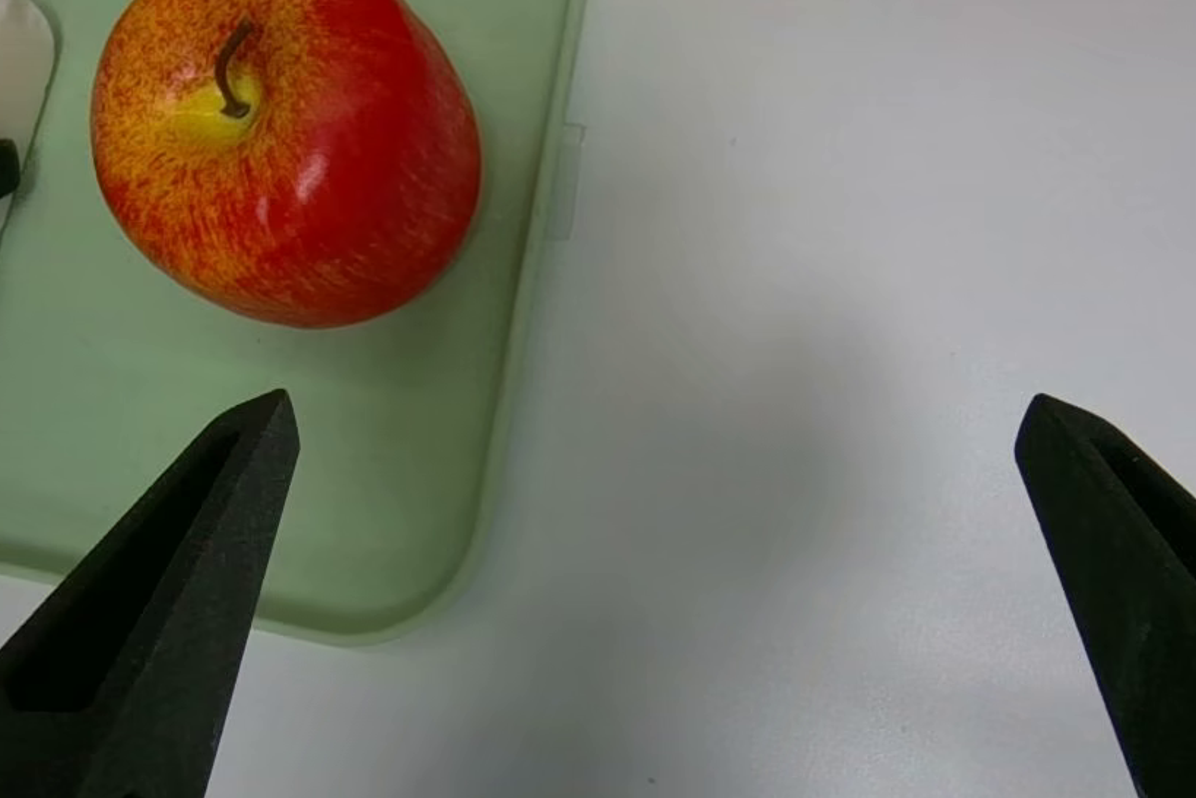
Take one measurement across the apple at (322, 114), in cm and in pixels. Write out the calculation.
Actual size ≈ 7.5 cm
Opposite edges: (129, 238), (437, 42)
Size in pixels = sqrt((437 - 129)^2 + (238 - 42)^2) = 365 px
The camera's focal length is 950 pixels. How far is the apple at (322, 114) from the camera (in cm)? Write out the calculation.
Depth = focal length * actual size / size in pixels = 950 * 7.5 / 365 = 19.5 cm
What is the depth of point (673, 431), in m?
0.233
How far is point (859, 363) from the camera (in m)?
0.227
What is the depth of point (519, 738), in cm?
23.3
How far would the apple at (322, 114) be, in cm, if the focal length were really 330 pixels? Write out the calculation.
Depth = focal length * actual size / size in pixels = 330 * 7.5 / 365 = 6.8 cm
